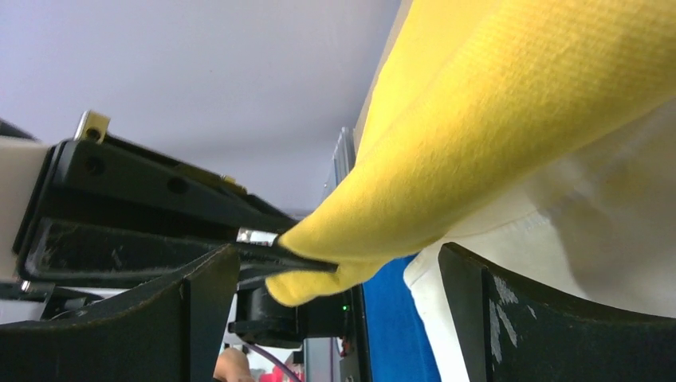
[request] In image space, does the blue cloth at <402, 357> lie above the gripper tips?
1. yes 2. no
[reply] 2
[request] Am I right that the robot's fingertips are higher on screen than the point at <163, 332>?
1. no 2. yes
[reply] 2
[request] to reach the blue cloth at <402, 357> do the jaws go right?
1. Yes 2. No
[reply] 1
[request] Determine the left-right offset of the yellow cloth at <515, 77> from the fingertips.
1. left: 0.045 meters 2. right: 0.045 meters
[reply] 2
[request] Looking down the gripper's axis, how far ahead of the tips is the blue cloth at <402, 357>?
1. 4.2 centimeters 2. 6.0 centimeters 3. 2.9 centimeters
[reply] 1
